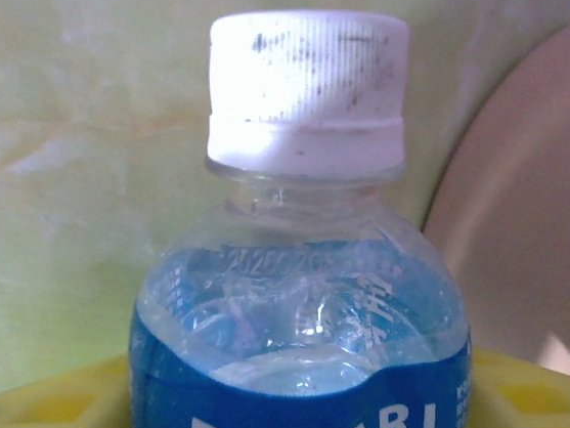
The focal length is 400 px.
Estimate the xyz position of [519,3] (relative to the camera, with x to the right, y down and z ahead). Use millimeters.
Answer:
(78, -70, 130)

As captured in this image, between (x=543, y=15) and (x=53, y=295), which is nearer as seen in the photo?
(x=53, y=295)

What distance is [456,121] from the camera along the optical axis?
0.436 feet

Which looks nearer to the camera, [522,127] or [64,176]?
[64,176]

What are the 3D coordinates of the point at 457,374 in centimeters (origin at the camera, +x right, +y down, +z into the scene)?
(2.8, 2.6, 6.3)

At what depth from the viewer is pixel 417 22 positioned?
0.365 ft

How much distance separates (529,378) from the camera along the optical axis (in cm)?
7.1

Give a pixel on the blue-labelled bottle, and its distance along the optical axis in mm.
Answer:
[299, 370], 56 mm

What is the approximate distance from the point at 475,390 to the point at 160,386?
52 millimetres

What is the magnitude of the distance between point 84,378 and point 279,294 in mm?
43

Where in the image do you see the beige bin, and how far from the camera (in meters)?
(539,216), 0.115 meters

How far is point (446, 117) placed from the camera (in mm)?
130

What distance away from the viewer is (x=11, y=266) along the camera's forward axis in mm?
81

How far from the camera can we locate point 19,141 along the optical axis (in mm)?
74

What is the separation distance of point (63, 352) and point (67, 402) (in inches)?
0.90

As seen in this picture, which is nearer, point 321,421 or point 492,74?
point 321,421

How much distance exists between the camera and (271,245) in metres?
0.071

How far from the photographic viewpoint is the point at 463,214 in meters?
0.127
